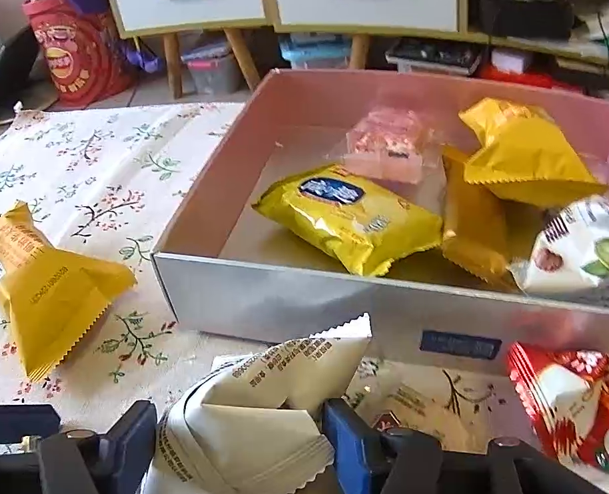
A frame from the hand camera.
Point 446,439 closer than 10 cm to the lens? Return a boolean. -> false
Work out how far point 110,86 is from the camera's viewpoint. Tell me briefly. -> Close to 125.1 cm.
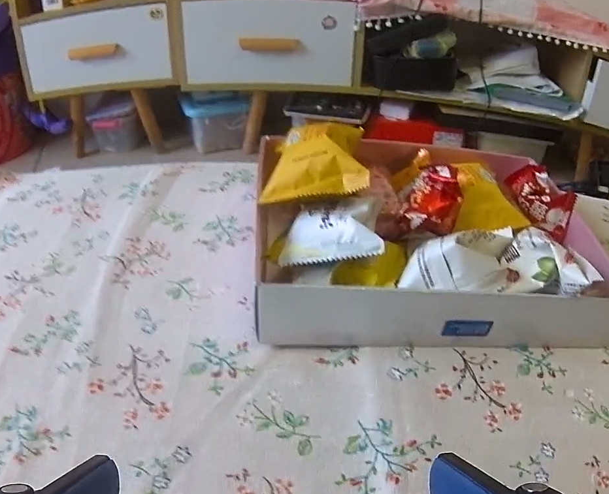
Point 368,197 closer than 70 cm to the lens? Return a boolean. -> true
Work out how far point 129,188 is from the camera's viewpoint. Tell me briefly. -> Close to 43.0 cm.
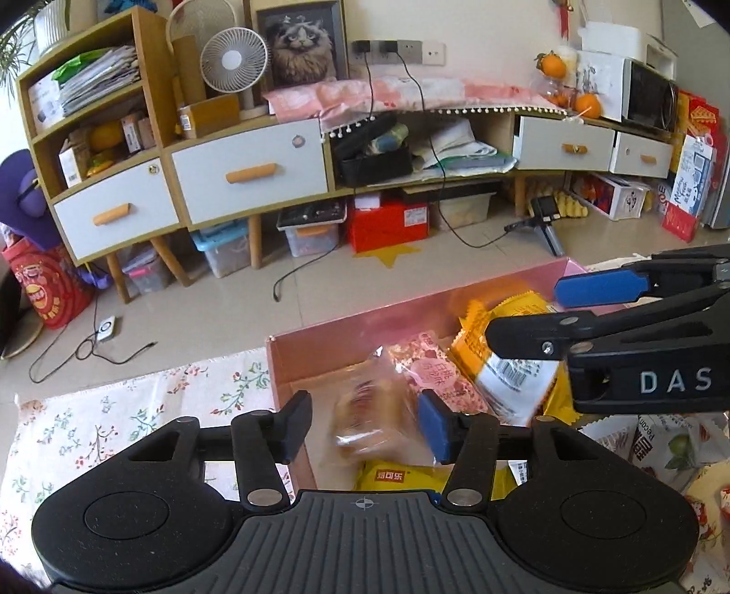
Point 185,237 closer than 54 cm to the lens? Return a boolean. -> false
Work out how far point 326,283 is from the camera's viewpoint. Tell me briefly. -> Close to 86.5 cm.
